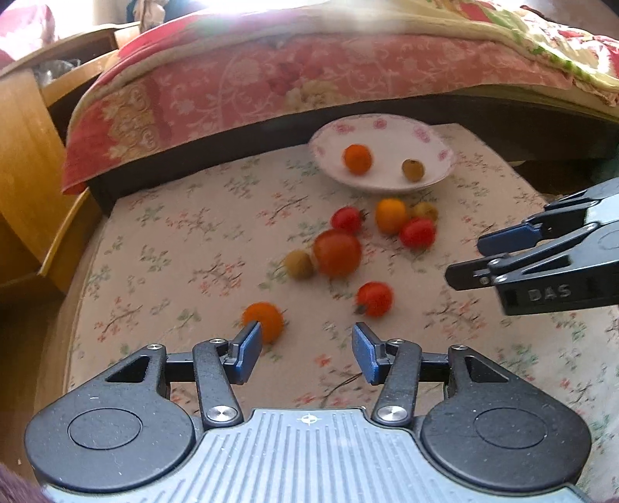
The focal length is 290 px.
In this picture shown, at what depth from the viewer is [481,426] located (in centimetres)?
4.7

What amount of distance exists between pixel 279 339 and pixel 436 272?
0.495ft

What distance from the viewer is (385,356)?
104mm

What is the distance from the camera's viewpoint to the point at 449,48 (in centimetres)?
32.4

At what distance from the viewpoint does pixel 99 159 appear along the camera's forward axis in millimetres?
310

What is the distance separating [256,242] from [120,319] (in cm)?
16.3

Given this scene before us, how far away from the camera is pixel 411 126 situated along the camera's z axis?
0.362 metres

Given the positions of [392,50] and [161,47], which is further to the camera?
[392,50]

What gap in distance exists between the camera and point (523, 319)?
0.203m

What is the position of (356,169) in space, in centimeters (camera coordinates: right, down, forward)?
(5.5, -10.6, 32.1)

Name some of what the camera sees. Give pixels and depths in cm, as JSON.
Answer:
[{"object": "small brown fruit", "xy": [298, 264], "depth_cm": 24.6}]

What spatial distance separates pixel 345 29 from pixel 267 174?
0.788 feet

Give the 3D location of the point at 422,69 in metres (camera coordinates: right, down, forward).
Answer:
(0.172, -0.289, 0.343)

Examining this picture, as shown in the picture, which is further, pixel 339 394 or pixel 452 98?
pixel 452 98

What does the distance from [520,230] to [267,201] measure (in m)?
0.261

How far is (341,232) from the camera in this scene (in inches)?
9.49

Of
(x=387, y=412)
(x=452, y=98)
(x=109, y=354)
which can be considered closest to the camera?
(x=387, y=412)

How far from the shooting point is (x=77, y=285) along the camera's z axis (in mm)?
620
